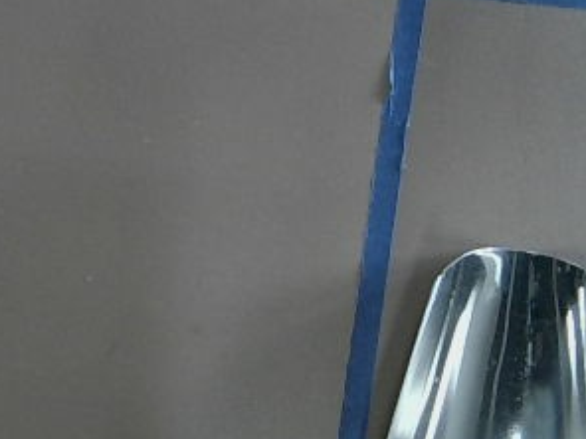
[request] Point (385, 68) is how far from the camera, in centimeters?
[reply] Around 33.6 cm.
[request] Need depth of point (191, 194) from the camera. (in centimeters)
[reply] Somewhere near 33.4 cm.
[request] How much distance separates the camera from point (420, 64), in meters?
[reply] 0.337 m or so.
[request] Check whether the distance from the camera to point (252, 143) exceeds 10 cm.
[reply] yes
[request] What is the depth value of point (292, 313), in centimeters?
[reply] It's 33.7 cm away.
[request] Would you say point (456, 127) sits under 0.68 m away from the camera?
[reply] yes
